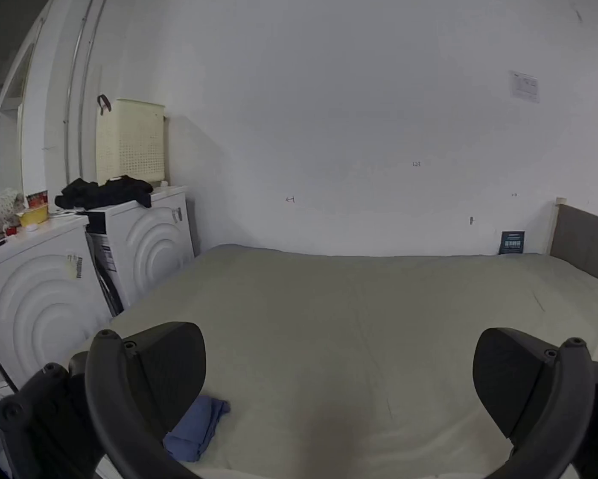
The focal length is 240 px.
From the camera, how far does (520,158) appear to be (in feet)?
2.83

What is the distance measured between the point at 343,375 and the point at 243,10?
1.75 m

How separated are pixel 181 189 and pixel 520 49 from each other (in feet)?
6.84

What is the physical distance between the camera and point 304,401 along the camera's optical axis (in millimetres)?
451

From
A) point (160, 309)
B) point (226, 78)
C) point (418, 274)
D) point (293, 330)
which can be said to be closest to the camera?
point (293, 330)

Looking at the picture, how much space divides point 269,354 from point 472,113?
4.405ft

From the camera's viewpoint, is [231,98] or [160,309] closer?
[160,309]

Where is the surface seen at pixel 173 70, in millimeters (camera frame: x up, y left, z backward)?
(1030, 863, -1181)

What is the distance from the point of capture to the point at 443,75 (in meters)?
0.85

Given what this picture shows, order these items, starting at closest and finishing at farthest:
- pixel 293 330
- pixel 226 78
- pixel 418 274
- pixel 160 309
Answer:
pixel 293 330
pixel 160 309
pixel 418 274
pixel 226 78

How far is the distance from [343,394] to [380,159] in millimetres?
1002

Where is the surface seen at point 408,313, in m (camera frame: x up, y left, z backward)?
(-0.244, -0.337, -0.697)

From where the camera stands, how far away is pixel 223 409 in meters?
0.43

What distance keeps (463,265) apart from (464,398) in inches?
29.36

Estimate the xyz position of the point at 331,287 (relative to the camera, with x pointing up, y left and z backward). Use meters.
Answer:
(-0.183, -0.120, -0.899)

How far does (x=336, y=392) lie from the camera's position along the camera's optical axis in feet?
1.53

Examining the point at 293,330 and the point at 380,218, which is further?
the point at 380,218

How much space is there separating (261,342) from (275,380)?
0.14 m

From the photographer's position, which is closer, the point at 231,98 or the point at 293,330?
the point at 293,330

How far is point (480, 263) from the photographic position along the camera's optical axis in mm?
946

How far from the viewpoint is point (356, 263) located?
1088mm

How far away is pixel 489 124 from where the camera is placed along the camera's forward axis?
865 mm

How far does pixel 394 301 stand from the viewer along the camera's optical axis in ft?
2.53
